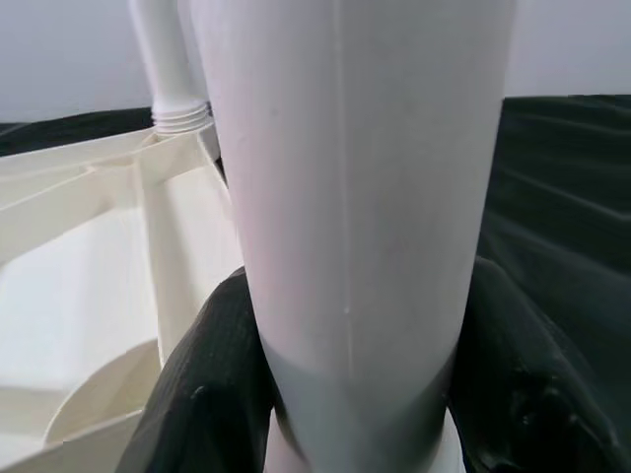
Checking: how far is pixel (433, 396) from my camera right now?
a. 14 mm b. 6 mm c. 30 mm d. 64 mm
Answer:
d
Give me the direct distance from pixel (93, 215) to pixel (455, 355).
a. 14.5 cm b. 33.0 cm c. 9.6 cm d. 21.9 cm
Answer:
b
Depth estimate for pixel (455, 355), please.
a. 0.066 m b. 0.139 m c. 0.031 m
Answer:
a
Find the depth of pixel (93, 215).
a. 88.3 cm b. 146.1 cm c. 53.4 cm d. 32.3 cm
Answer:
d
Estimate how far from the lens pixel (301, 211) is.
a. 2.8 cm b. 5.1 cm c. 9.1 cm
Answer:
b
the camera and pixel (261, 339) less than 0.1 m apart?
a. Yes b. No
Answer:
a
